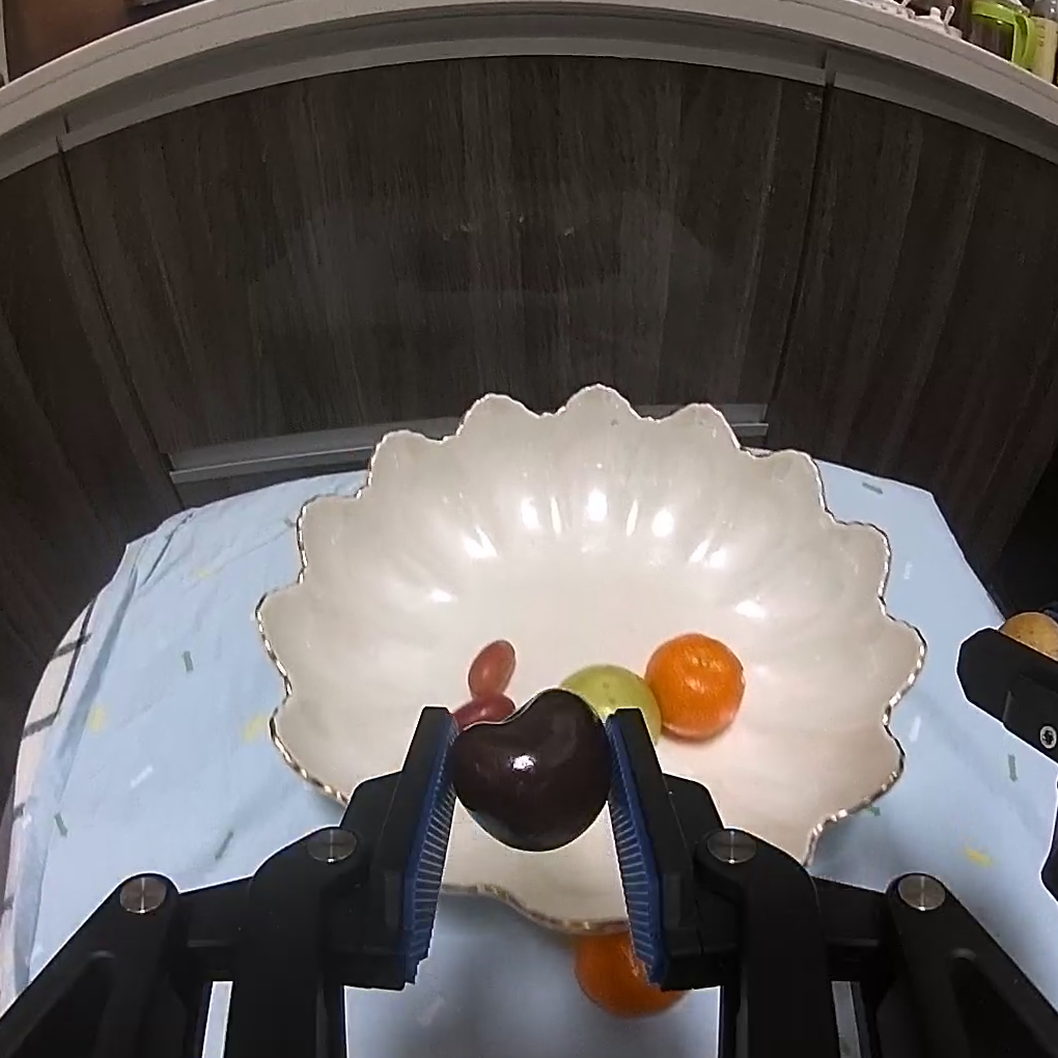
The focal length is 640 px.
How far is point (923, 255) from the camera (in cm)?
45.1
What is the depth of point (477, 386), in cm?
53.4
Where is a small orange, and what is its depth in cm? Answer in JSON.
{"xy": [695, 677], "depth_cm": 26.3}
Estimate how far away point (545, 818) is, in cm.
10.3
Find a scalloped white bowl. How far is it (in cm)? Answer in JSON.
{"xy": [586, 532], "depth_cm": 36.3}
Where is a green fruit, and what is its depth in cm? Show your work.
Pixel: (615, 687)
Opposite edges: (570, 674), (659, 712)
Apparent size = sqrt((659 - 570)**2 + (712 - 674)**2) = 97 px
Actual size ~ 3.9 cm
Distance = focal length * actual size / apparent size = 640 * 3.9 / 97 = 25.7 cm
